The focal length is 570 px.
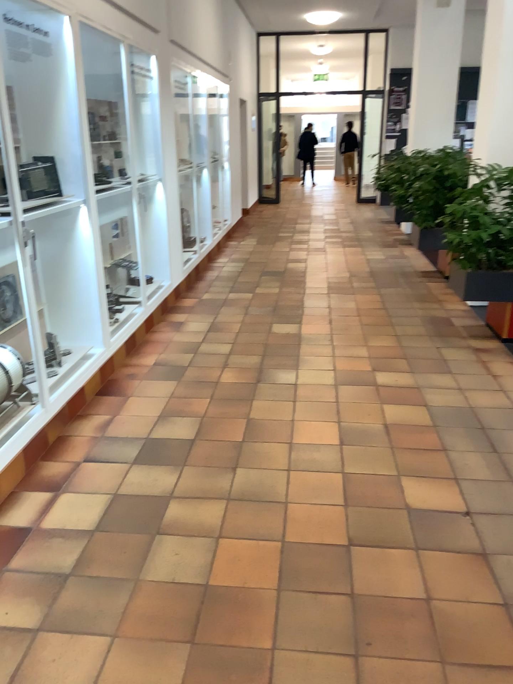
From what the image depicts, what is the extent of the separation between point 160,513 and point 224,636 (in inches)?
27.5

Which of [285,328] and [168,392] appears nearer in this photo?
[168,392]

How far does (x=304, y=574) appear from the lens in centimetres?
203

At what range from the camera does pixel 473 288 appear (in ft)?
14.5

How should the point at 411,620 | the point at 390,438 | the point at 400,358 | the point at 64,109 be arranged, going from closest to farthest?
1. the point at 411,620
2. the point at 390,438
3. the point at 64,109
4. the point at 400,358

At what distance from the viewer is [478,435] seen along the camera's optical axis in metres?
2.93

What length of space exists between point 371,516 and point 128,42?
3.67m

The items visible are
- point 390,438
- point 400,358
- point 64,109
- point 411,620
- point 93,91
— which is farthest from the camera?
point 93,91

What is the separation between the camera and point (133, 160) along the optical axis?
4.75m

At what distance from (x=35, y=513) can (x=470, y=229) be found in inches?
139

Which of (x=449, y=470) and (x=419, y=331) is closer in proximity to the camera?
(x=449, y=470)

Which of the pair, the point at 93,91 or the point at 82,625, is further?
the point at 93,91

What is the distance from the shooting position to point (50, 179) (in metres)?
3.25

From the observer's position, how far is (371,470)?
2652 mm

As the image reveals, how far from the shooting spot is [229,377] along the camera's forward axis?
3.70m

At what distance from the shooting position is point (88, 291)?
12.1 ft

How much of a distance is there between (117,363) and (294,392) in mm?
1301

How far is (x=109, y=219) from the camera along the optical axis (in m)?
4.73

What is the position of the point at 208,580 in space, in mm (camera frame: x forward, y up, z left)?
(2018, -872, 167)

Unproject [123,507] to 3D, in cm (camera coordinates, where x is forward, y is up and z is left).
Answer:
(242, -74, 56)

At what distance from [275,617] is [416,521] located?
0.76 m

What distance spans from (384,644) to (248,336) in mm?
2885

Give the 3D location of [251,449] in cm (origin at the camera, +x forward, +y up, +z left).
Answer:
(285, -58, 2)
